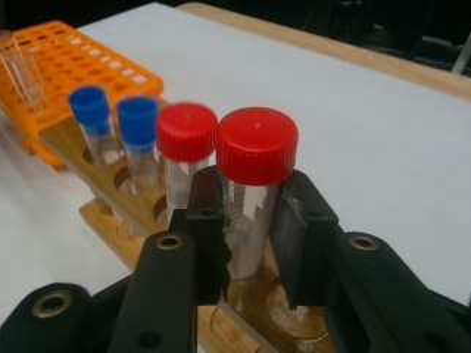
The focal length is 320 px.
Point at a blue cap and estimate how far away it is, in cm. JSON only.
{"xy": [137, 108], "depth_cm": 12.2}
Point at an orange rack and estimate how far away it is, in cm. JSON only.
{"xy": [77, 62], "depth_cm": 33.7}
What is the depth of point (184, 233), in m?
0.071
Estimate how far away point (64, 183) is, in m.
0.273
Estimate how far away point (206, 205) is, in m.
0.077
